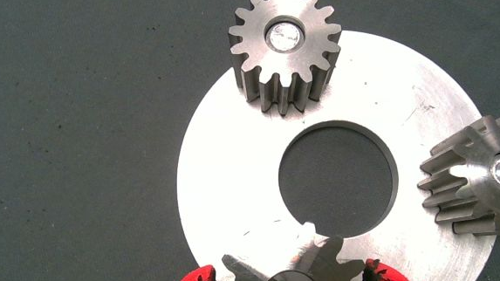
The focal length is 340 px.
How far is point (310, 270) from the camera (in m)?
0.086
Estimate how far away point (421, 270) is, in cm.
13.7
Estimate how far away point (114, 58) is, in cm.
16.1
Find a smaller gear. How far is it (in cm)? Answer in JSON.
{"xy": [481, 181], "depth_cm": 11.5}
